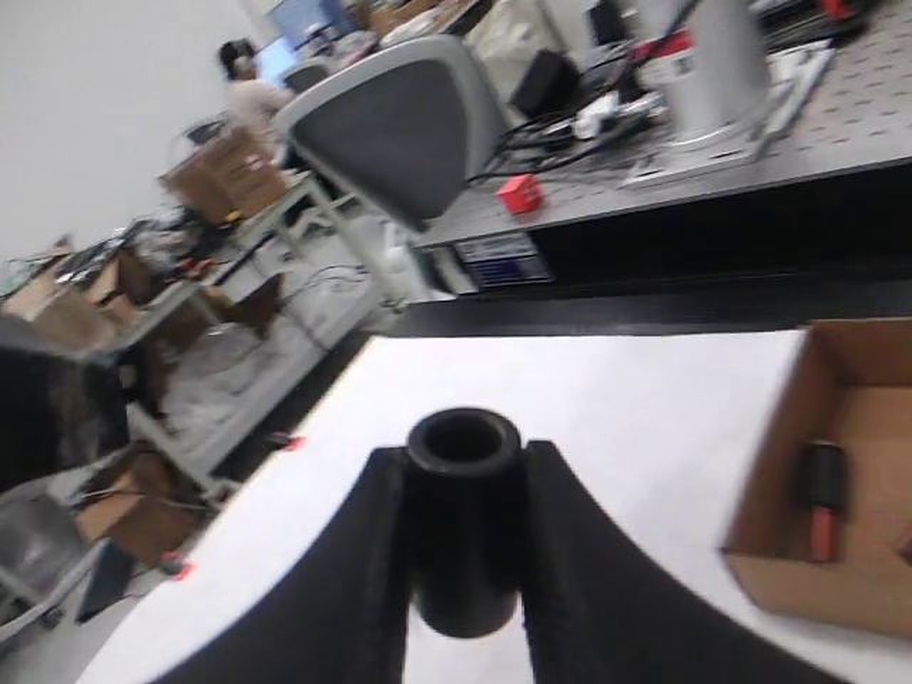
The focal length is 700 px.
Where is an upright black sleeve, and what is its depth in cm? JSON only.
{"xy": [459, 520], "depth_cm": 9.9}
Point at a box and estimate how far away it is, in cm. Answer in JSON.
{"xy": [877, 428], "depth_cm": 39.4}
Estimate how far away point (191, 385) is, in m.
2.58
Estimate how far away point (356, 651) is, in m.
0.07
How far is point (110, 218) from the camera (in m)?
3.76
